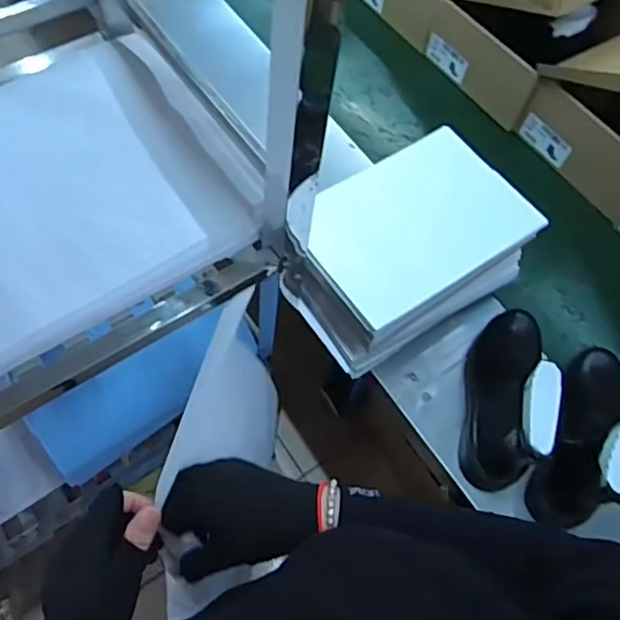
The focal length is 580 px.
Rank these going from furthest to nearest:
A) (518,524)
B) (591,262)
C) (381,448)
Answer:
(381,448) → (591,262) → (518,524)

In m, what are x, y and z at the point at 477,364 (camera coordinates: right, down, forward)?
(0.236, 0.076, 0.835)

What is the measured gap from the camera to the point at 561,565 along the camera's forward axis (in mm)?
395

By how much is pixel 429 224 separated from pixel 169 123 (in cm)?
40.2

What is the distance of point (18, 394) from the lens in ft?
1.868

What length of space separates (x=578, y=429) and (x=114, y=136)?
0.650 metres

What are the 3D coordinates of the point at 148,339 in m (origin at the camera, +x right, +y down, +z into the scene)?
(-0.177, 0.031, 0.617)

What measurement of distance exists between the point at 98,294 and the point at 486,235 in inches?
20.83

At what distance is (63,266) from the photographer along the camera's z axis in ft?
1.937

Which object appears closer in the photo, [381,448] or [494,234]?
[494,234]

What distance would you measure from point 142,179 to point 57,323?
0.630 ft

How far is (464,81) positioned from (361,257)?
0.481 metres

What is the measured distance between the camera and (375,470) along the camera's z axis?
146.5cm

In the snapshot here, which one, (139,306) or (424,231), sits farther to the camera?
(424,231)

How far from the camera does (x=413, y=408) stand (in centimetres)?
79.7

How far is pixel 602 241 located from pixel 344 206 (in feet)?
1.550

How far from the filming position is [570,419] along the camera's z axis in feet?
2.387

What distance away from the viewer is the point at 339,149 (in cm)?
100.9

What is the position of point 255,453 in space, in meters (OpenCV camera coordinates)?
(-0.065, 0.166, 0.672)

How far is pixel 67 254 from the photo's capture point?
0.598m

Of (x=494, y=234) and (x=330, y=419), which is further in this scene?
(x=330, y=419)

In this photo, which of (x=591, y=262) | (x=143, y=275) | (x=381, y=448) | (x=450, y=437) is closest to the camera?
(x=143, y=275)

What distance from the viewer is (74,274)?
23.20 inches
